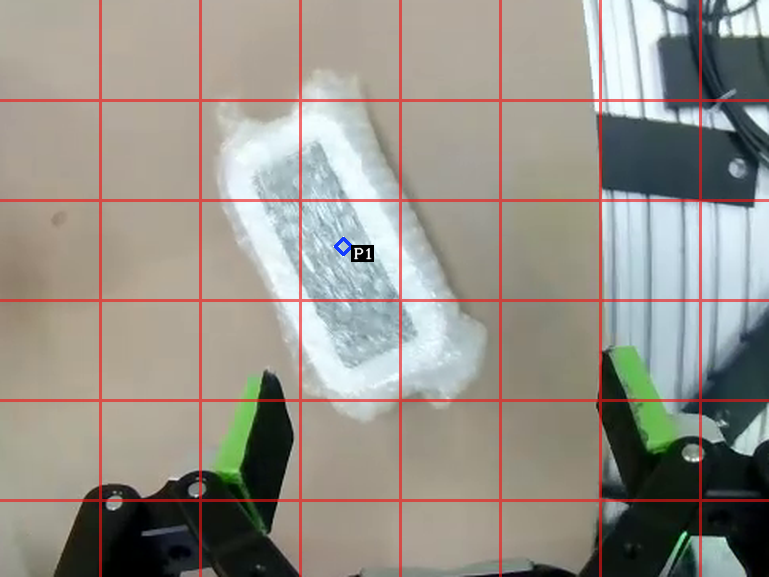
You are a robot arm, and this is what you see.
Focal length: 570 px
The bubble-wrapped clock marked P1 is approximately 0.081 meters in width.
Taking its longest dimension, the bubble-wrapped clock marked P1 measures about 0.152 meters.
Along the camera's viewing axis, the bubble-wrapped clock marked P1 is 0.270 meters out.
